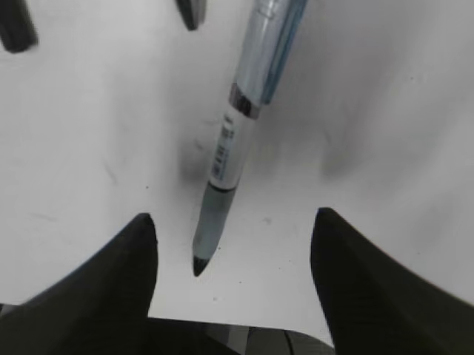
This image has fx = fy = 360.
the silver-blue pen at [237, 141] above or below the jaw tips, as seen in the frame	above
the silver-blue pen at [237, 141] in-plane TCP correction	right by 0.1 centimeters / up by 2.8 centimeters
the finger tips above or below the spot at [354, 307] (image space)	above
